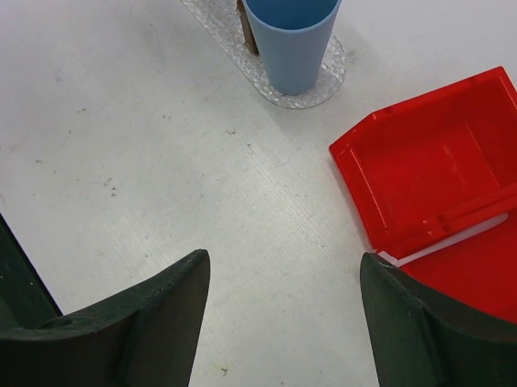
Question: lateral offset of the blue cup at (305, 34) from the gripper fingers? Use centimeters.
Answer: 1.6 cm right

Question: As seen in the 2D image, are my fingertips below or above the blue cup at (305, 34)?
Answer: below

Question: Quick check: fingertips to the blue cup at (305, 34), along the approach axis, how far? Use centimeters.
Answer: 22.7 cm

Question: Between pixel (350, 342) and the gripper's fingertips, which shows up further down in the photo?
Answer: pixel (350, 342)

